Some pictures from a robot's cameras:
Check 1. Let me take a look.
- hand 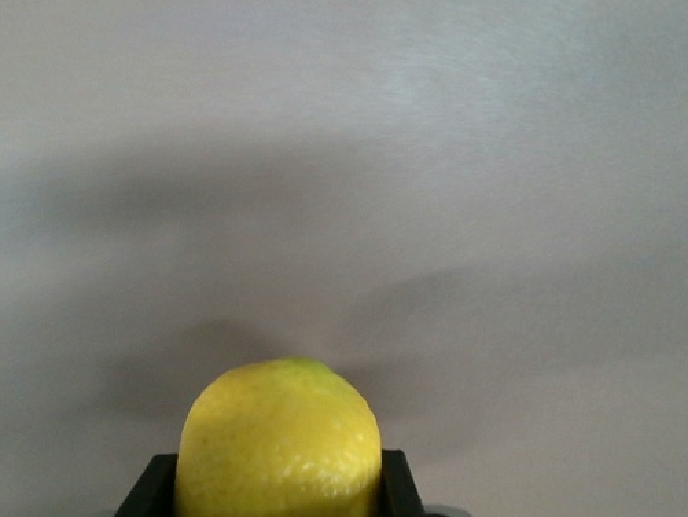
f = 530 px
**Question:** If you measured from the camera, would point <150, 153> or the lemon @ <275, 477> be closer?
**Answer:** The lemon @ <275, 477> is closest.

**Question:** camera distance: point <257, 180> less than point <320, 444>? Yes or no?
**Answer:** no

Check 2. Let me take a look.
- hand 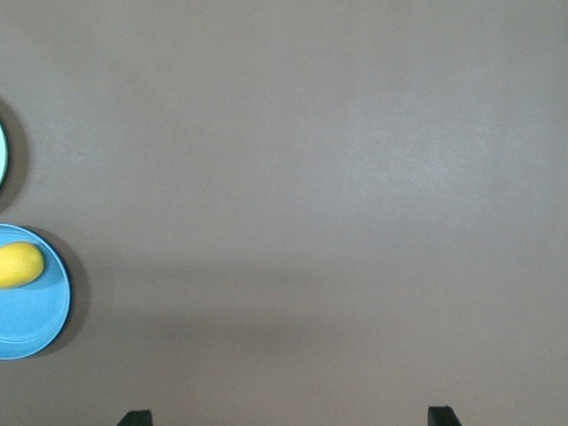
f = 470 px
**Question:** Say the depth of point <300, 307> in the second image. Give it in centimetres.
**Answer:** It's about 66.6 cm away.

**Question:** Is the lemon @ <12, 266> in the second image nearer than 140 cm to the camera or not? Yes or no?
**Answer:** yes

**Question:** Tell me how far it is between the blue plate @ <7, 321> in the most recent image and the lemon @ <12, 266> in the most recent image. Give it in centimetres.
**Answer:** They're about 12.5 cm apart.

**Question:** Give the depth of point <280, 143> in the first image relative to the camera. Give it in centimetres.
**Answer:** Somewhere near 20.0 cm.

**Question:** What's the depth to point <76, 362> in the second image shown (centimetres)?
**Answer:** 71.3 cm from the camera.

